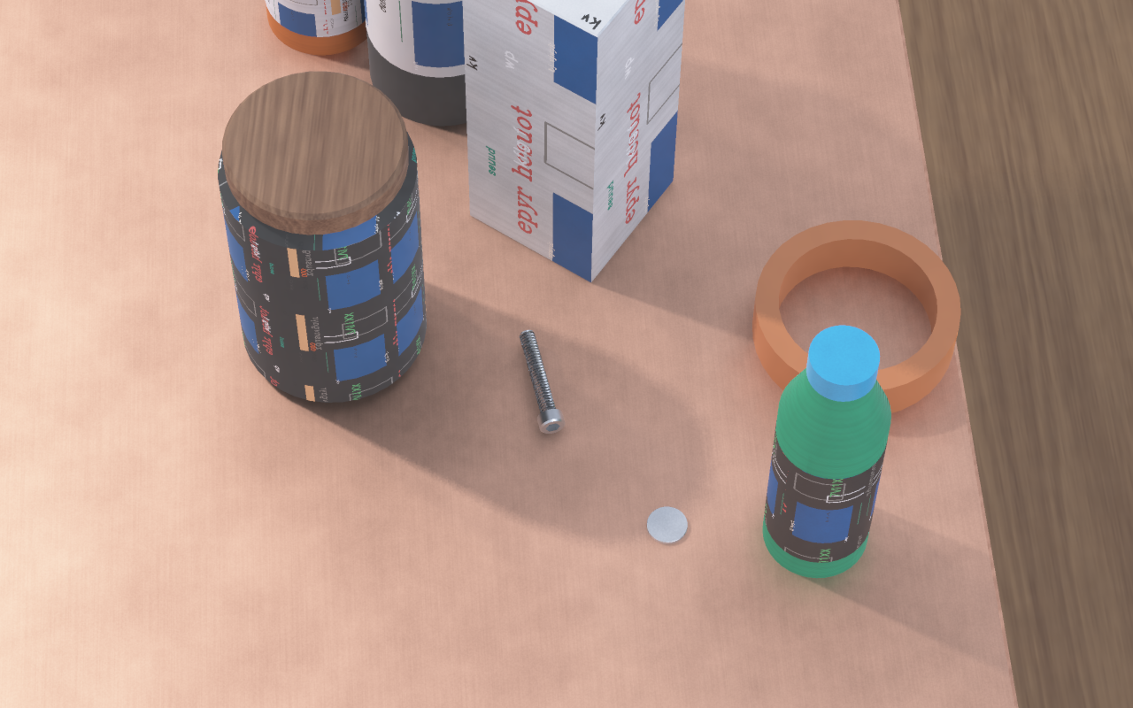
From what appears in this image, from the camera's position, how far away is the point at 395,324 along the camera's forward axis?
1.34 m

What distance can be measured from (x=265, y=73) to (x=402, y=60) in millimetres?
92

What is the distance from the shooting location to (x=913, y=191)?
1.45m

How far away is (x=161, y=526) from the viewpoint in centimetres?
134.5

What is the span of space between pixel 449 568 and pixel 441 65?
0.26 m

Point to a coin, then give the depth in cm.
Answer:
(666,525), 134.5 cm

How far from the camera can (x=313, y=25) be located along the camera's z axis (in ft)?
4.84

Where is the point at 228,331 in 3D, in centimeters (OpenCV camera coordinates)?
(-16.4, -1.1, 140.3)

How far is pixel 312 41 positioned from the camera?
4.873ft

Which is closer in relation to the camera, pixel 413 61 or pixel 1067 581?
pixel 413 61

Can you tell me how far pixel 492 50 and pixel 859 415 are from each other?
0.24 metres

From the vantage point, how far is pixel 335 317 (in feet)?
4.31

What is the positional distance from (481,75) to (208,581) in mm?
265

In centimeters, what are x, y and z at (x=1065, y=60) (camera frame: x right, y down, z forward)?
(45.9, -27.0, 266.6)

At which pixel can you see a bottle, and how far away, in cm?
(828, 457), 124.2 cm

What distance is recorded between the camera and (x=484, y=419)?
4.518 feet

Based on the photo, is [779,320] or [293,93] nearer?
[293,93]

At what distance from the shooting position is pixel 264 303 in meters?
1.32

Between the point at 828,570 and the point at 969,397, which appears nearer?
the point at 828,570
